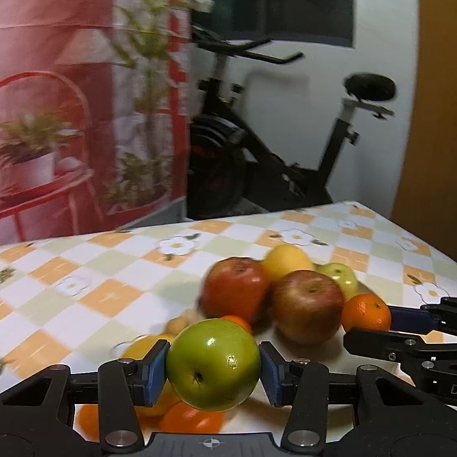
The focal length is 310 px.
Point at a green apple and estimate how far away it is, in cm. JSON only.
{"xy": [213, 359], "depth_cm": 12.2}
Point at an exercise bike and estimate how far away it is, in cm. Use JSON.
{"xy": [222, 178], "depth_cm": 134.4}
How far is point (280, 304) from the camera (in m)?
0.244
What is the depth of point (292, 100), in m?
1.251
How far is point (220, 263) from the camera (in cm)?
27.3
